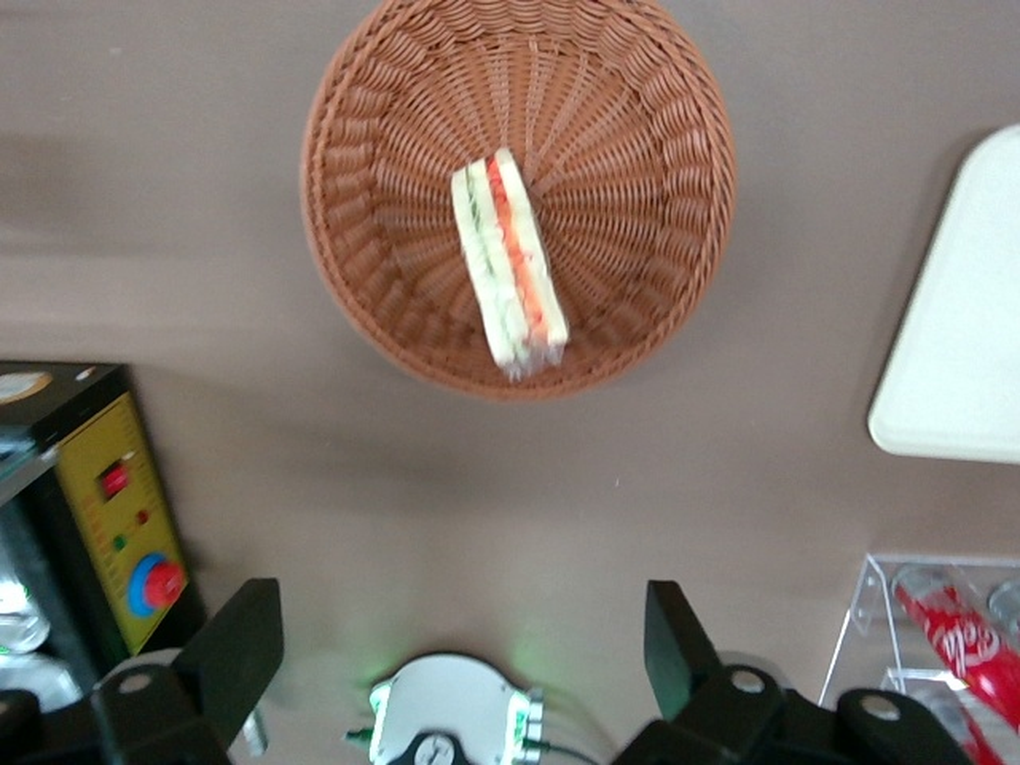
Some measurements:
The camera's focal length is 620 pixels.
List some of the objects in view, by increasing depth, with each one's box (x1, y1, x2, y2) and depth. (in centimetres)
- wrapped sandwich: [451, 148, 569, 381]; 38.6 cm
- brown wicker basket: [303, 0, 735, 400]; 43.5 cm
- black and yellow machine: [0, 362, 206, 690]; 51.2 cm
- white tray: [869, 126, 1020, 462]; 51.6 cm
- red soda bottle: [892, 566, 1020, 732]; 52.0 cm
- clear acrylic container: [819, 555, 1020, 765]; 65.1 cm

